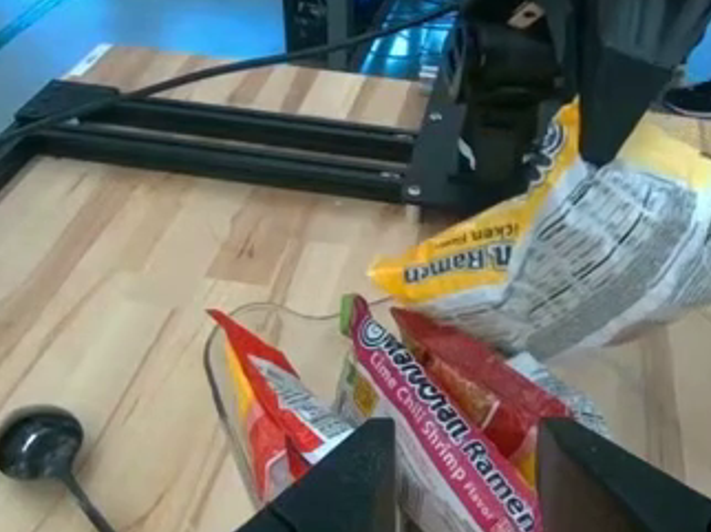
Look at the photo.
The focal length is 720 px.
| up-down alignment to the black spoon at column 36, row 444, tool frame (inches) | down by 5 |
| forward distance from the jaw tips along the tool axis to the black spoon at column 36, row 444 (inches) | 9 |
